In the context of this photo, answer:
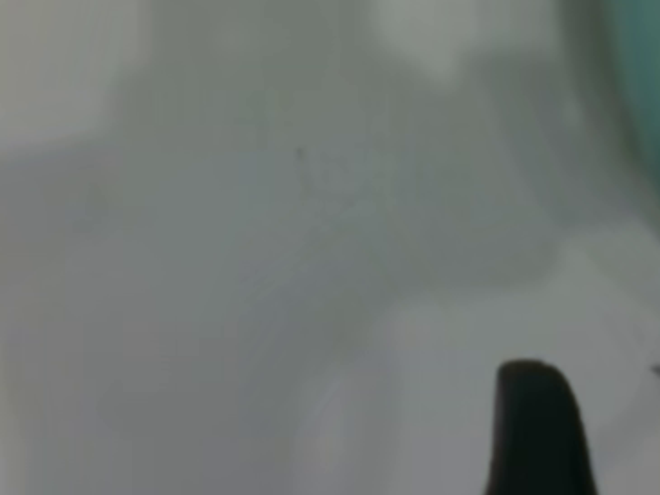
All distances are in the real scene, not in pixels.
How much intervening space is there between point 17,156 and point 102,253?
0.029 meters

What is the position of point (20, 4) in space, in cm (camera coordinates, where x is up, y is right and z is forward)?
(5.4, -6.8, 24.5)

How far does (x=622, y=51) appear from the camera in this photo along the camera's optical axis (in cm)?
24.6

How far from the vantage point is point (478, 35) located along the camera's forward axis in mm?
254

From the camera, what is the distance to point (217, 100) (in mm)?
254

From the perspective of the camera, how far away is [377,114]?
0.844 feet

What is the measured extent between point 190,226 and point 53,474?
2.78 inches

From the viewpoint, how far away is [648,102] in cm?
25.1

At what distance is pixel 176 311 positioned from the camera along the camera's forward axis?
26.7 centimetres

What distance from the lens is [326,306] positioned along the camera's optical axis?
270mm

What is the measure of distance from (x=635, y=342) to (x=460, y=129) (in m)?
0.072

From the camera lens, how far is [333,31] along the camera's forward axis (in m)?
0.251

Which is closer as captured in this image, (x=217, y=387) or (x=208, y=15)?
(x=208, y=15)

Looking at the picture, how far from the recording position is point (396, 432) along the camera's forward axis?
28.1cm

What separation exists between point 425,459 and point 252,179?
0.279 ft

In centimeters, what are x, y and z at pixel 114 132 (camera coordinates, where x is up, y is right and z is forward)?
(2.6, -4.9, 25.4)

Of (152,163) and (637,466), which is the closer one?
(152,163)

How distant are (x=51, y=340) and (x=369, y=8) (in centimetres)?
10.8

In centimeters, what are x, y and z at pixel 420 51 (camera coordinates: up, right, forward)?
(4.6, 2.1, 25.4)
